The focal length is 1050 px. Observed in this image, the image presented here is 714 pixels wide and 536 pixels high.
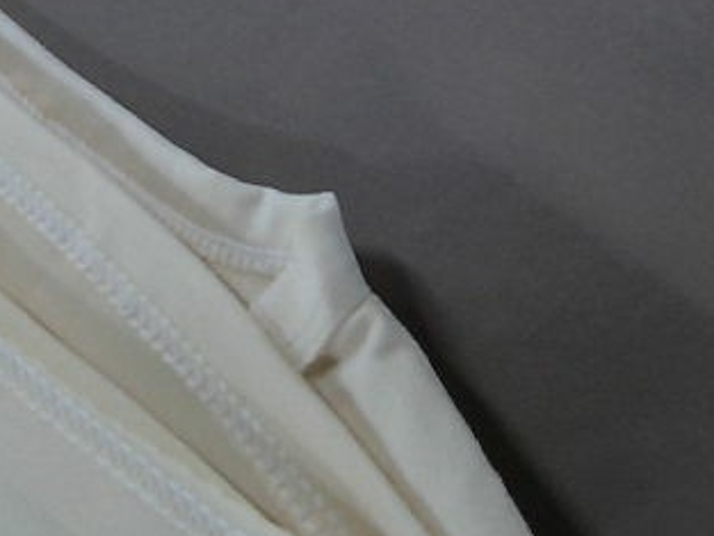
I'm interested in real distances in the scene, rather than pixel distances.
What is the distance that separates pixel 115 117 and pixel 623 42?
0.350 ft

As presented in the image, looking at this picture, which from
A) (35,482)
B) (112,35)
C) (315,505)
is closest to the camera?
(315,505)

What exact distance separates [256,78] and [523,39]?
0.057 meters

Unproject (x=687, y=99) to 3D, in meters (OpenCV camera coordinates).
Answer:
(0.060, -0.030, 0.186)

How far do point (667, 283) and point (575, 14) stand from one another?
5.3cm

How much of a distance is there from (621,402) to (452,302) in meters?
0.037

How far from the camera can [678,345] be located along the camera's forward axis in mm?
187

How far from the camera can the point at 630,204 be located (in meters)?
0.190

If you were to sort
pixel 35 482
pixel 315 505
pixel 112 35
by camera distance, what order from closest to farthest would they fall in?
pixel 315 505 → pixel 35 482 → pixel 112 35

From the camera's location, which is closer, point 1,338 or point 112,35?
point 1,338

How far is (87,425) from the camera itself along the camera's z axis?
19.7 centimetres

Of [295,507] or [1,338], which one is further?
[1,338]

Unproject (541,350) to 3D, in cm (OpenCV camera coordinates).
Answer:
(3.5, 1.5, 19.7)

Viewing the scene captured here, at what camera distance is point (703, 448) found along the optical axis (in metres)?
0.186

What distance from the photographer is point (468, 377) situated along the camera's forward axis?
202 mm

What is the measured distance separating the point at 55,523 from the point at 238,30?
10.6cm

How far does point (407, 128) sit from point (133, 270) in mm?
59

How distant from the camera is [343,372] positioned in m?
0.189

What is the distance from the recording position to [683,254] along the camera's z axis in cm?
18.6

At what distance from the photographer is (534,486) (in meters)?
0.198

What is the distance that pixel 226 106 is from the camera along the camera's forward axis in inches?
8.76

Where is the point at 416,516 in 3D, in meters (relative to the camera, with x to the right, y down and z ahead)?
(0.010, 0.041, 0.179)

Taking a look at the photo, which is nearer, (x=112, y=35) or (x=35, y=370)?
(x=35, y=370)
